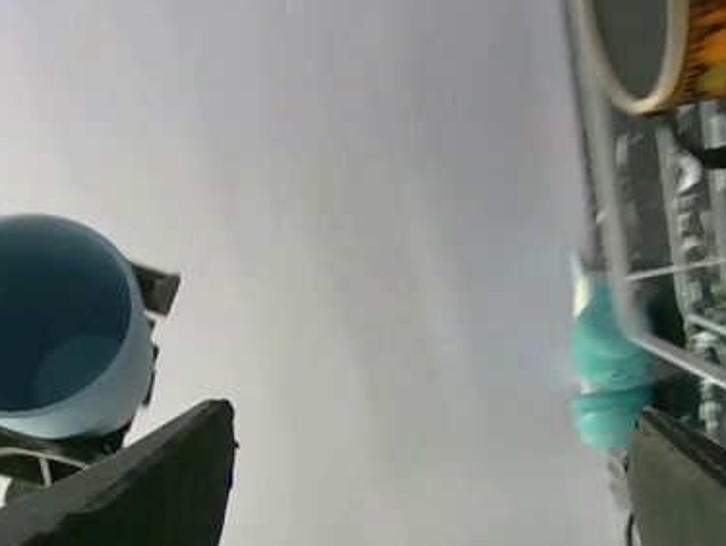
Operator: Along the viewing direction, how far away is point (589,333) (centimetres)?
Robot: 66.8 cm.
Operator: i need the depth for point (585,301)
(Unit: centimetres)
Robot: 75.5 cm.
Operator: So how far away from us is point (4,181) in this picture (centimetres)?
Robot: 79.7 cm.
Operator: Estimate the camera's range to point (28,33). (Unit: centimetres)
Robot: 77.2 cm.
